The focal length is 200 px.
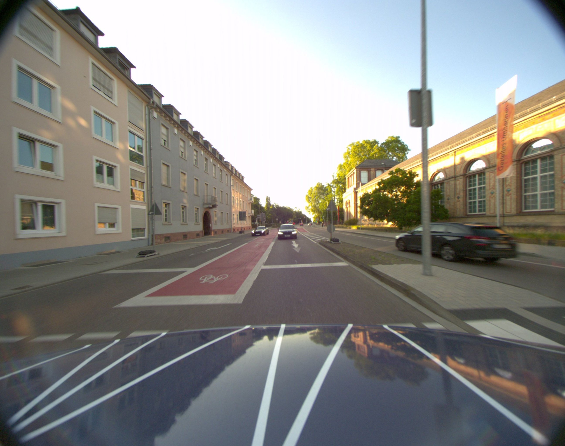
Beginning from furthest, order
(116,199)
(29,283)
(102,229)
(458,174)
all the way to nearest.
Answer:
(458,174)
(116,199)
(102,229)
(29,283)

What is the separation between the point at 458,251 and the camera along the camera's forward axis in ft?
22.4

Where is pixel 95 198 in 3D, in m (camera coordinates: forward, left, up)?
(11.01, 10.42, 1.46)

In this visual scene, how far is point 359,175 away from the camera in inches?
2129

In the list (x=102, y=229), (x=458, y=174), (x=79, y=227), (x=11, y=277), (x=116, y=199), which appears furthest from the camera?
(x=458, y=174)

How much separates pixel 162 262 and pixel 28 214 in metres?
5.52

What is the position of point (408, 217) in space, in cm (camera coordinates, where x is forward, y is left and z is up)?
(2329, -1463, 89)

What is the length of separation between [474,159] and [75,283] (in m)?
31.5

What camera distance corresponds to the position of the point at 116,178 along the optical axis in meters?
12.4

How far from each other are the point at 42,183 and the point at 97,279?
5783 millimetres

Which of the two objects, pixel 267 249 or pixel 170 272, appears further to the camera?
pixel 267 249

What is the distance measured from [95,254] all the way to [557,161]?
102 ft

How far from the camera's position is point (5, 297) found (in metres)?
5.02

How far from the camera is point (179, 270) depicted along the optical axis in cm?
768

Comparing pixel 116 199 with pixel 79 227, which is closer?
pixel 79 227

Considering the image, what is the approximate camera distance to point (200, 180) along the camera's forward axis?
24.3 m

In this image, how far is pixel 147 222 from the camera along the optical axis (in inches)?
592

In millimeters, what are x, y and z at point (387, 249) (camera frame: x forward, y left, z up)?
(11198, -5874, -1395)

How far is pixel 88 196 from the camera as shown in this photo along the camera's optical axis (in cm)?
1063

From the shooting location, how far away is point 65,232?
9449 mm

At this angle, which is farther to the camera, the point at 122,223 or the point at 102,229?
the point at 122,223

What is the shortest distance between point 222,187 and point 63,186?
75.6 feet

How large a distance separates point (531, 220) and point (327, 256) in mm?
19115
